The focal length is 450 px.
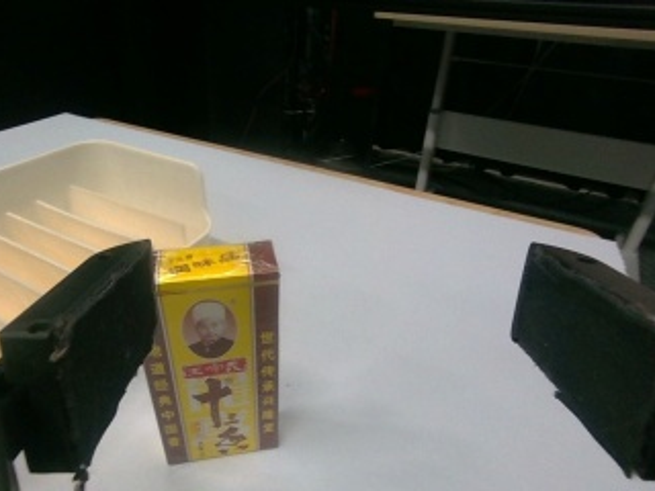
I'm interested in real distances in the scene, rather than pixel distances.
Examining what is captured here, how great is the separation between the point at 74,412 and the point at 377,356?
0.260m

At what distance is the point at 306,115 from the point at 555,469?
235.5 cm

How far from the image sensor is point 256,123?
8.255 feet

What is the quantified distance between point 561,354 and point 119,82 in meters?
2.184

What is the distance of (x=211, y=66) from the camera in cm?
243.3

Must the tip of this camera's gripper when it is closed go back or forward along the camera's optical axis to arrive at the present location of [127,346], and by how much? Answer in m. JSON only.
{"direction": "back", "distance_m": 0.033}

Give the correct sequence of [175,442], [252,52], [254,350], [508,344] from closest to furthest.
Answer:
1. [254,350]
2. [175,442]
3. [508,344]
4. [252,52]

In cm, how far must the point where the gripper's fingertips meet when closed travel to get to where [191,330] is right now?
9.2

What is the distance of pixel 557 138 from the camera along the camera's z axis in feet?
5.227

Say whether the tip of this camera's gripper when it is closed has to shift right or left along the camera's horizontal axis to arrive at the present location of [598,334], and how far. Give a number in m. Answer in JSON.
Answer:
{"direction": "right", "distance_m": 0.046}

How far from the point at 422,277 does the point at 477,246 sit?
85mm

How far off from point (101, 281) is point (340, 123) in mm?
2451

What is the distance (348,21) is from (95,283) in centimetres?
240.9

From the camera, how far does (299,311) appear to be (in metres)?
0.340

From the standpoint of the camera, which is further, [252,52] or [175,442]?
[252,52]

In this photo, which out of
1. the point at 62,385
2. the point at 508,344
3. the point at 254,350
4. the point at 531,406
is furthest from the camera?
the point at 508,344

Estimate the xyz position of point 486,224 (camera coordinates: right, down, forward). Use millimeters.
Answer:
(165, -22, 481)

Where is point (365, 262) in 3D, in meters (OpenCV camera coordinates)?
(0.033, 0.016, 0.403)

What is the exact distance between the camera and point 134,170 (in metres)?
0.353

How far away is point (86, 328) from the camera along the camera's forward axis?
0.216 feet

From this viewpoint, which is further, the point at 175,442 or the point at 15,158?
the point at 15,158

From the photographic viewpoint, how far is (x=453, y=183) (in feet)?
6.573

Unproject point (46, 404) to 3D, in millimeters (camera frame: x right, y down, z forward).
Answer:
(-40, 23, 60)

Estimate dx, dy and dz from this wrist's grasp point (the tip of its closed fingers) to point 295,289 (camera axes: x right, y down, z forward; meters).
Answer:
(-0.026, 0.029, 0.250)

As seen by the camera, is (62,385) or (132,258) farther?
(132,258)

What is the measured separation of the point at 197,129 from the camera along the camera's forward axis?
99.10 inches

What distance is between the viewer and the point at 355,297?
0.360 m
